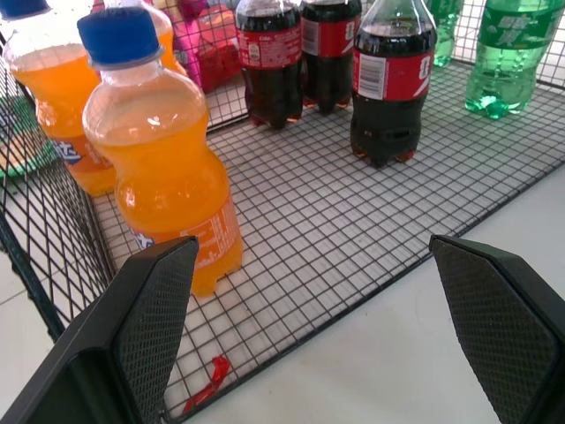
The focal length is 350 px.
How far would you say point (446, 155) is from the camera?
1.048 ft

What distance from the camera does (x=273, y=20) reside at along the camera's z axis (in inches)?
11.80

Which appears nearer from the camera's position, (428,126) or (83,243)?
(83,243)

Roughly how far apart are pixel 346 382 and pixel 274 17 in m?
0.287

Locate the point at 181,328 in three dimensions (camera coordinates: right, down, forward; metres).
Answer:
(-0.025, 0.029, 0.088)

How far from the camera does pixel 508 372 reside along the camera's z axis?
0.227 ft

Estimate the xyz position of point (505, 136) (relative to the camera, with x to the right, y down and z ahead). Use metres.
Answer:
(0.218, -0.075, 0.335)

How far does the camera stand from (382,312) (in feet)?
0.684

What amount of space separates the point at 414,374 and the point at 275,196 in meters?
0.171

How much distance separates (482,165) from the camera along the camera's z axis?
0.999 feet

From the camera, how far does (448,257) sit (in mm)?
94

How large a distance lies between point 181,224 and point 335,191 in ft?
0.495

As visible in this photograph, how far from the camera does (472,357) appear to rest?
0.270ft

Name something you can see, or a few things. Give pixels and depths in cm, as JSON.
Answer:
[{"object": "cola bottles", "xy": [388, 79], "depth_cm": 25.8}]

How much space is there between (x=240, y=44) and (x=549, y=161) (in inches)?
11.60

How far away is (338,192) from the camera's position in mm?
295

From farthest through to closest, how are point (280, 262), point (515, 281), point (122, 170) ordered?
point (280, 262) → point (122, 170) → point (515, 281)

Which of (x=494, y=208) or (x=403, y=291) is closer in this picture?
(x=403, y=291)
